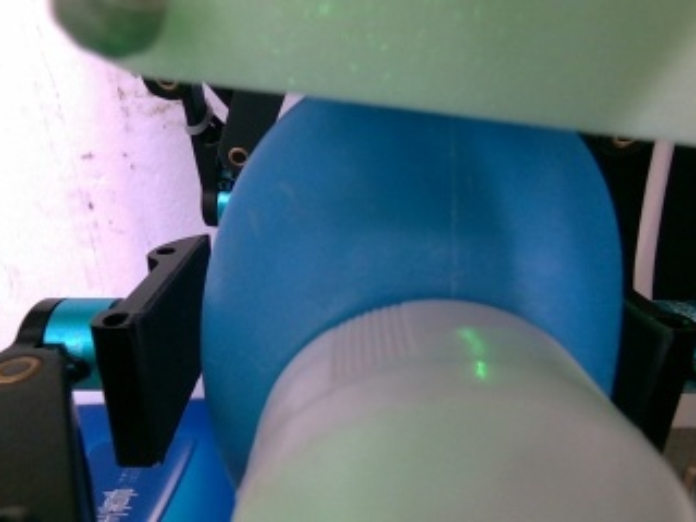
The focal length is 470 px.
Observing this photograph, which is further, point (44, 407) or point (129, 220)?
point (129, 220)

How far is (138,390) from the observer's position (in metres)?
0.086

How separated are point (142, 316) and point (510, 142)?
0.070 metres

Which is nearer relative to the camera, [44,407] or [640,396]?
[44,407]

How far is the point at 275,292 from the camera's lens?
0.077 m

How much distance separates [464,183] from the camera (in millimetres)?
73

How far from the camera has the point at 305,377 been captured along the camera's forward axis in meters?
0.064

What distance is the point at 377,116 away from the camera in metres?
0.074

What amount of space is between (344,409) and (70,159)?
0.301m

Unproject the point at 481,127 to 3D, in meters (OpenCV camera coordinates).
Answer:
(0.020, -0.021, 0.073)

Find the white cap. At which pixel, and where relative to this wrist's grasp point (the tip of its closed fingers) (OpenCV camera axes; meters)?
(453, 433), offset (0.007, 0.011, -0.062)

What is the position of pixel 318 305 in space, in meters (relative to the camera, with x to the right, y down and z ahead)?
(-0.005, 0.007, 0.074)

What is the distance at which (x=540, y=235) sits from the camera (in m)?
0.075

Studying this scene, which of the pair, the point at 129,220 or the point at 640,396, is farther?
the point at 129,220

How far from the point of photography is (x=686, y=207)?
0.368 meters

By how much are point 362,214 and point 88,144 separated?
27.6cm

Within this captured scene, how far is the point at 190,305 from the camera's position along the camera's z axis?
0.105 meters

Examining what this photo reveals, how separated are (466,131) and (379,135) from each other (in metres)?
0.013
